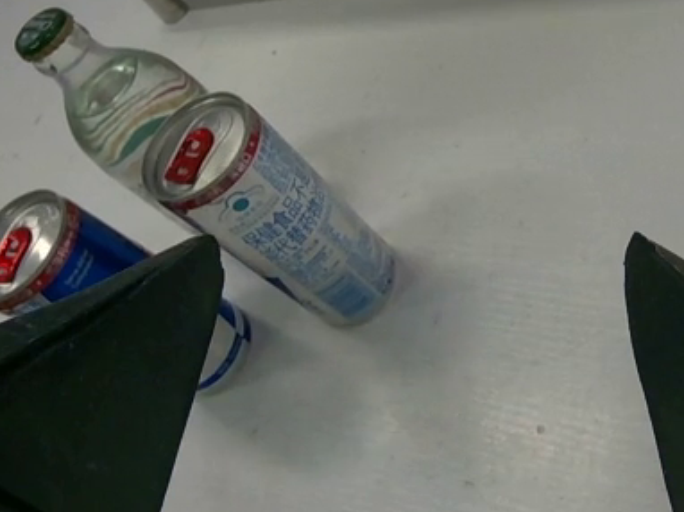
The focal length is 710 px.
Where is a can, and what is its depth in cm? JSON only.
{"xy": [221, 169], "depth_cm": 26.5}
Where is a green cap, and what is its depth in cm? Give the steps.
Position in the image: (42, 34)
Opposite edges: (20, 56), (66, 10)
Size in the image = √((66 - 20)² + (56 - 10)²) = 65 px
Physical size ≈ 2.7 cm
Depth = focal length × physical size / size in the image = 710 × 2.7 / 65 = 29.5 cm
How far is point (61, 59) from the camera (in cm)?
30.6
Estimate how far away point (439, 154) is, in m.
0.404
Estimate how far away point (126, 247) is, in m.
0.310
